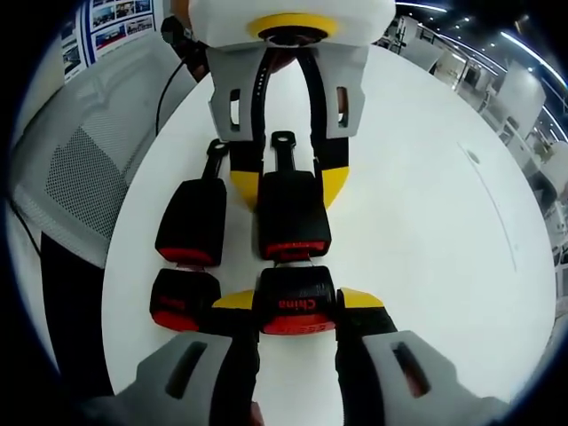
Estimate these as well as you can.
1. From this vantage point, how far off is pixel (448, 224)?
Pixel (448, 224) appears at a camera distance of 17.1 centimeters.
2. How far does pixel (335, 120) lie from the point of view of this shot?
The distance from the camera to pixel (335, 120) is 10.3 centimeters.
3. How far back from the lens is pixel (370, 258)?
The camera is separated from pixel (370, 258) by 14.9 centimeters.
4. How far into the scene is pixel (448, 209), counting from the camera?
Pixel (448, 209) sits 18.3 centimeters from the camera.
